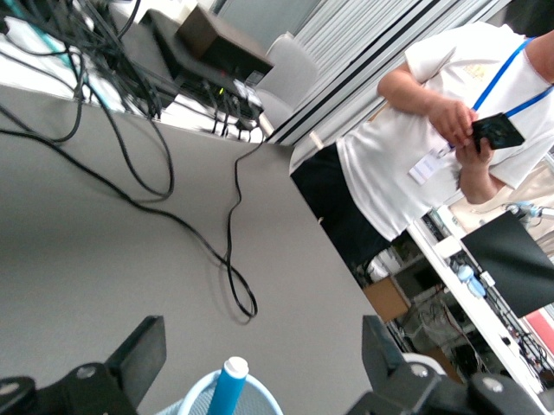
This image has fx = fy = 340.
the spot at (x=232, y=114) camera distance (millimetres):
712
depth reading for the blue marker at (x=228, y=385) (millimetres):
198
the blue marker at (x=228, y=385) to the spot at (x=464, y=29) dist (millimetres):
995
